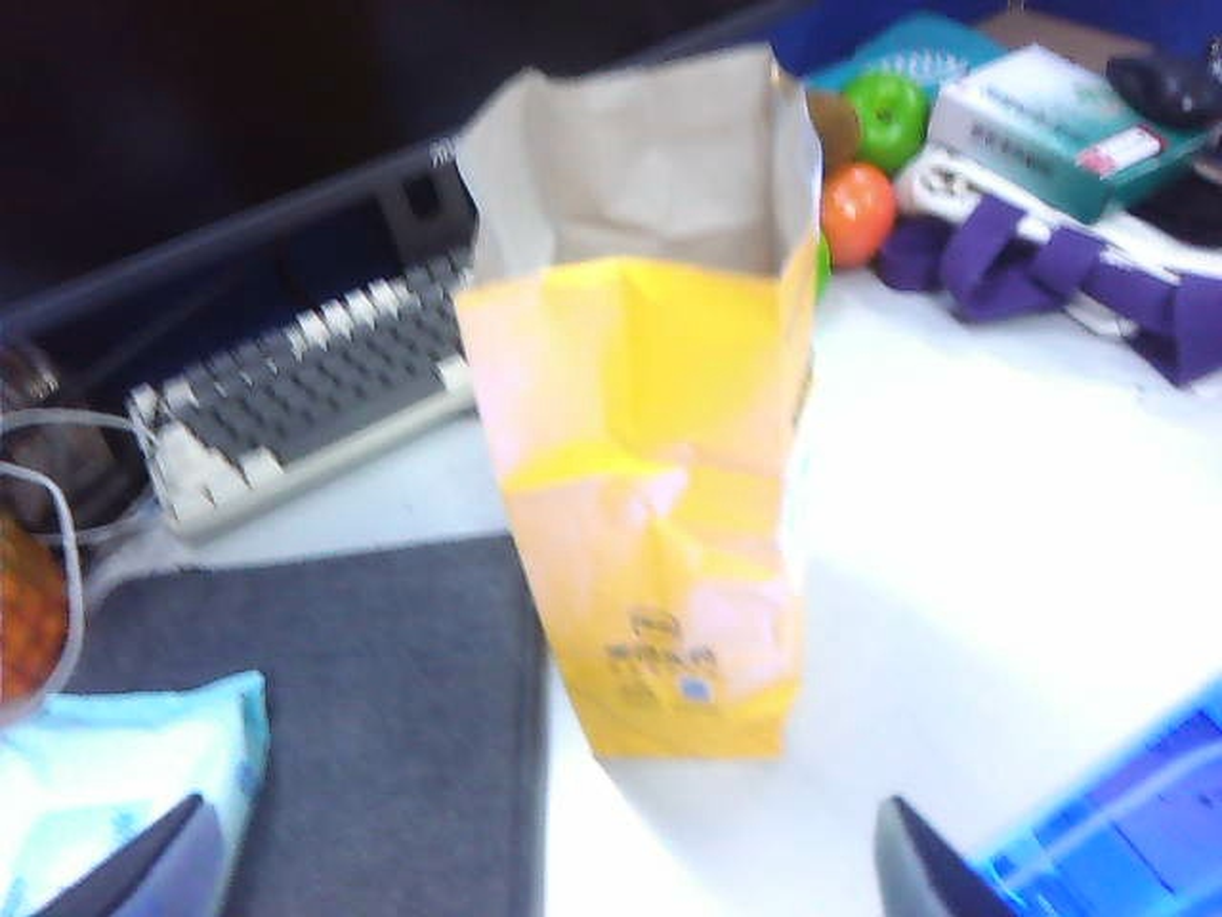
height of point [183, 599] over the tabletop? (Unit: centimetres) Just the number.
2.2

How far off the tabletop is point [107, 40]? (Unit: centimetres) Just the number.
28.9

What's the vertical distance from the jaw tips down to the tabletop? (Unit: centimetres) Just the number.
31.6

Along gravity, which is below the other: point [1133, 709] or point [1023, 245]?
point [1133, 709]

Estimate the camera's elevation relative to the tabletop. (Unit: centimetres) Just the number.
40.8

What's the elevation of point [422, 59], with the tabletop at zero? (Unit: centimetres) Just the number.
22.8

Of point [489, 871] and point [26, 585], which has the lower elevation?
point [489, 871]

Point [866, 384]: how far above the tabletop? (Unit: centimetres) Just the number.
0.0

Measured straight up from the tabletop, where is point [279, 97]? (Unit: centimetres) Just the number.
23.5

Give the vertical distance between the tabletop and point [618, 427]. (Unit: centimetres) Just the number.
22.3

